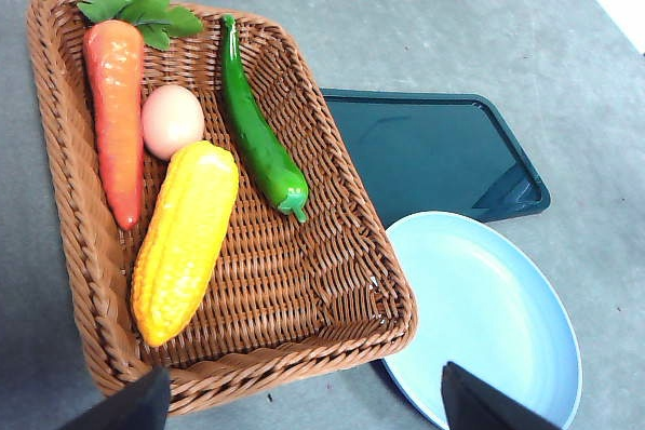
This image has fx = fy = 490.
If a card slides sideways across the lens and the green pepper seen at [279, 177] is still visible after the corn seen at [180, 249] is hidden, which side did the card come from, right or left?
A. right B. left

B.

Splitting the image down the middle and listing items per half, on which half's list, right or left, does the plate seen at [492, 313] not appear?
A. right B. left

B.

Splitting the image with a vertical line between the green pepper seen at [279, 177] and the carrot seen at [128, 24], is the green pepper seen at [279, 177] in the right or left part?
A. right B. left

A.

